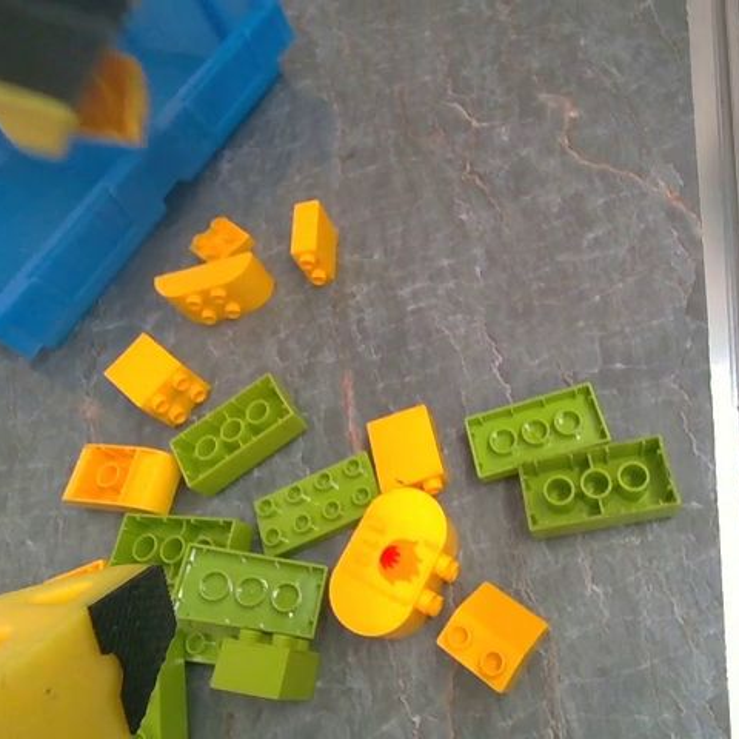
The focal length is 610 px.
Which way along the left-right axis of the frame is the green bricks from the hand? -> right
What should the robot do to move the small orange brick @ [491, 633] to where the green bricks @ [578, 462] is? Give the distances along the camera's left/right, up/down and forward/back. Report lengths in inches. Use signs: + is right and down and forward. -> (1.6, -2.4, 1.6)
